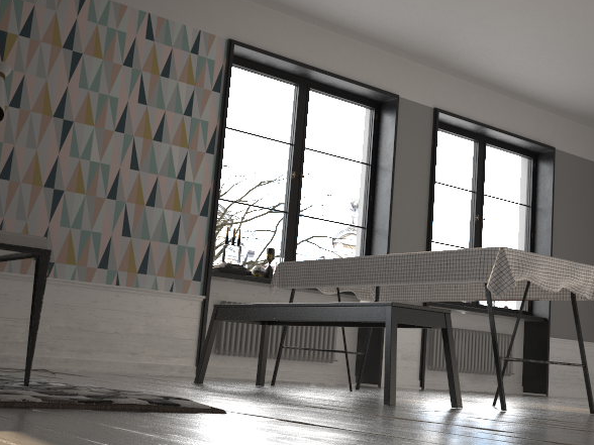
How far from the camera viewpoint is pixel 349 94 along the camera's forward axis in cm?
804

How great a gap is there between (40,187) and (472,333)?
4555 mm

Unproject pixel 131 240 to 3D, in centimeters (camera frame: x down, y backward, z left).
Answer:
(13, -645, 117)

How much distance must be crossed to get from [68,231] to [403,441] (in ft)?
15.0

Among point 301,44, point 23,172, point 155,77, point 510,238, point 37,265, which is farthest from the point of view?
point 510,238

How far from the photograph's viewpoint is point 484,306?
29.2 ft

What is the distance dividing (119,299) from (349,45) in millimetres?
3066

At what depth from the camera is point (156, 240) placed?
657 cm

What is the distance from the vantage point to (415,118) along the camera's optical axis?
27.1 ft

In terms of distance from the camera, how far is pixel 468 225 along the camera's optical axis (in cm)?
5372

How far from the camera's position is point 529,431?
8.87 feet

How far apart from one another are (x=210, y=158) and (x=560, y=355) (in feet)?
15.0

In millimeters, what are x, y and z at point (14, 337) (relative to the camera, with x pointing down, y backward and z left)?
(740, -5911, 1814)

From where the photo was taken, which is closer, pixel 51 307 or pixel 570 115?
pixel 51 307

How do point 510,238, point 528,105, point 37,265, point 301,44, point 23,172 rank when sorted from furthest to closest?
point 510,238 > point 528,105 > point 301,44 > point 23,172 > point 37,265

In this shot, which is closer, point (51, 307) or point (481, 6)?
point (51, 307)

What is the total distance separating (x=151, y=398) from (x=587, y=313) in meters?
7.87

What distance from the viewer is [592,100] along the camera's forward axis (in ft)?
29.3

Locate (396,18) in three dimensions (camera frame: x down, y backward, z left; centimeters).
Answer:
(-168, -729, -82)

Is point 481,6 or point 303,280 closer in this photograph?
point 303,280

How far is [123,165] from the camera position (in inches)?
254

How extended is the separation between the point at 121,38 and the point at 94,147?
2.76ft

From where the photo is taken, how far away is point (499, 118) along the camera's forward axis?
29.4ft
